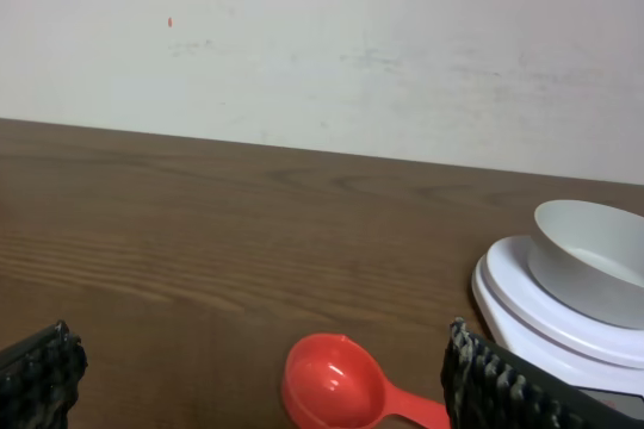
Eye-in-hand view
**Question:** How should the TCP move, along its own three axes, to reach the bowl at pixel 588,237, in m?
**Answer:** right 0.274 m, down 0.088 m, forward 0.214 m

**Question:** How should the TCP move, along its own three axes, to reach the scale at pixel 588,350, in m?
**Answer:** right 0.221 m, down 0.127 m, forward 0.125 m

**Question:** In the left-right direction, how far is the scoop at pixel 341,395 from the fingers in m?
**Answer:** right 0.049 m

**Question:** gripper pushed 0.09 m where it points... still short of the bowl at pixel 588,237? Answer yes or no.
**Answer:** yes

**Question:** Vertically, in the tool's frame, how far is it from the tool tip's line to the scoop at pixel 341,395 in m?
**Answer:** down 0.142 m

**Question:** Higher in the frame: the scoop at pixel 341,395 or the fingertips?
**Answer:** the fingertips

